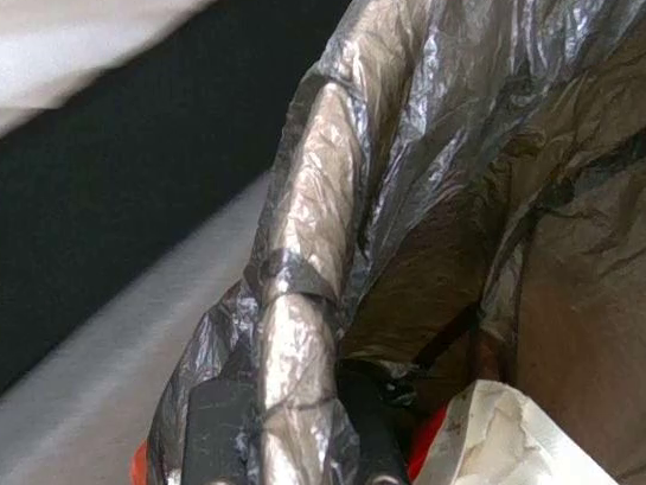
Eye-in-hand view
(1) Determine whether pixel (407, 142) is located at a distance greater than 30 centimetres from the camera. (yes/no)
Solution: no
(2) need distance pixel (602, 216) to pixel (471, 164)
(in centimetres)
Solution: around 8.0 centimetres
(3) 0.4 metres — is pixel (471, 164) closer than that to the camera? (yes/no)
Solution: yes
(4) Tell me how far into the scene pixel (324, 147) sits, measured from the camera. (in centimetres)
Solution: around 12.3 centimetres
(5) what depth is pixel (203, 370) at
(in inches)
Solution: around 5.1 inches
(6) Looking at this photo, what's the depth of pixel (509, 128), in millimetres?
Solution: around 174 millimetres
